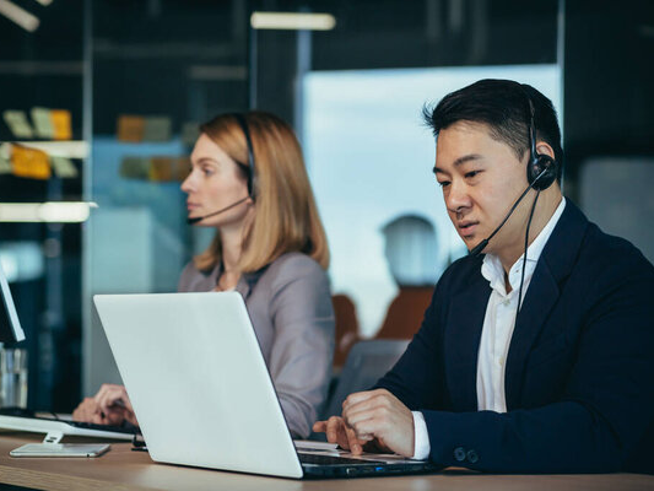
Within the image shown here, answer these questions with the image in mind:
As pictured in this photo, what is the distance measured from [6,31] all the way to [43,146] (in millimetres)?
578

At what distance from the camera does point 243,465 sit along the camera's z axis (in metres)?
1.46

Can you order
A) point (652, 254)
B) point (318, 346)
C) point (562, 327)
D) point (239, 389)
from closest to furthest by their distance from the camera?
1. point (239, 389)
2. point (562, 327)
3. point (318, 346)
4. point (652, 254)

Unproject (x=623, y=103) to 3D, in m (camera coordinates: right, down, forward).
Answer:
(1.23, -0.59, 4.03)

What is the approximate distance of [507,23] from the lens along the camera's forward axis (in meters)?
4.24

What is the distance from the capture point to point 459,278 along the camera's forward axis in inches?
80.7

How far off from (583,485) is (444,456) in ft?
0.70

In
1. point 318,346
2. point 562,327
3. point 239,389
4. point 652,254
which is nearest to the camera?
point 239,389

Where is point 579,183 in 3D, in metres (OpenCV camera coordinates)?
(1.06, -0.26, 4.06)

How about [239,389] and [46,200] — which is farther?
[46,200]

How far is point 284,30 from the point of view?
4560 mm

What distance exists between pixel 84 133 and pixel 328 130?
117 cm

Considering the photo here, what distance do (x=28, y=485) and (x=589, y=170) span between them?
304 cm

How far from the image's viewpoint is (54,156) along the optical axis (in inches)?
180

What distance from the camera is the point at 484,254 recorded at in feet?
6.66

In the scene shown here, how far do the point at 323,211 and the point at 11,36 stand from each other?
5.61 feet

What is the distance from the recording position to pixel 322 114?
4524 millimetres

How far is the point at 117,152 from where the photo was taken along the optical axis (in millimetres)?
4589

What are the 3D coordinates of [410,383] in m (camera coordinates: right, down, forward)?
(0.17, 0.29, 2.00)

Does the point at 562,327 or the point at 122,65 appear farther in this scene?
the point at 122,65

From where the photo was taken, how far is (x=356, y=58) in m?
4.47

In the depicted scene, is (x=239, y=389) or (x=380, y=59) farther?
(x=380, y=59)

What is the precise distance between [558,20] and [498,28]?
0.84 ft
